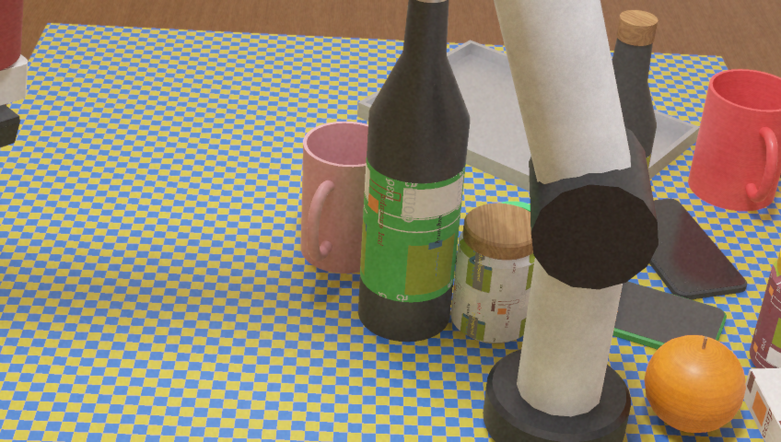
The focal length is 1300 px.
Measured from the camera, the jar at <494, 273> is 100.3 cm away.
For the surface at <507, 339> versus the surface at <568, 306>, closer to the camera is the surface at <568, 306>.
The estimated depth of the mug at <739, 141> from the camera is 119.7 cm.
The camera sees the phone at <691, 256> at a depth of 115.3 cm.
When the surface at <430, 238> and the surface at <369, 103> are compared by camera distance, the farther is the surface at <369, 103>.
